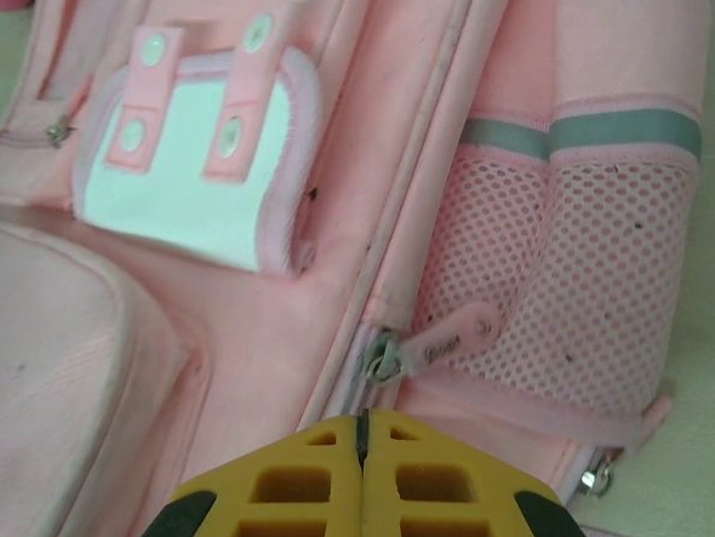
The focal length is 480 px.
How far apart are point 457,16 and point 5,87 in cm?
54.4

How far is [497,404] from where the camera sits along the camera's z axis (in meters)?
0.129

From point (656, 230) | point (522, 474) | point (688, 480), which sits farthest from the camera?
point (688, 480)

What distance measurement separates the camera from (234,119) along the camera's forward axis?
0.516 ft

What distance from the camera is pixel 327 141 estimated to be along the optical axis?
14.8 centimetres

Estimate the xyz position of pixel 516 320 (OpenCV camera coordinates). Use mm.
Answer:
(43, 14, 129)

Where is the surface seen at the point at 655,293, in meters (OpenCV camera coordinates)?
(0.076, 0.007, 0.121)

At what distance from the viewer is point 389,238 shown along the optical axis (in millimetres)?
131

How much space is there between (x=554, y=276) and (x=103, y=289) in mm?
147

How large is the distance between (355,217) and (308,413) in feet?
0.185

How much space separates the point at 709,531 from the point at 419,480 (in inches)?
5.03

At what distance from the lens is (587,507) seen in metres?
0.159

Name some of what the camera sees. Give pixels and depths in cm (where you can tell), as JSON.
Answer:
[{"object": "metal zip slider", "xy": [389, 361], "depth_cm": 12.6}, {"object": "mesh side pocket", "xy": [560, 291]}]

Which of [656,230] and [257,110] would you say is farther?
[257,110]

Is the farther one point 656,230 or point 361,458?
point 656,230

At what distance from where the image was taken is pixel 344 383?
13.2 cm

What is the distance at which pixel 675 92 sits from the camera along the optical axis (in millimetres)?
122

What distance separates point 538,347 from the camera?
0.413ft
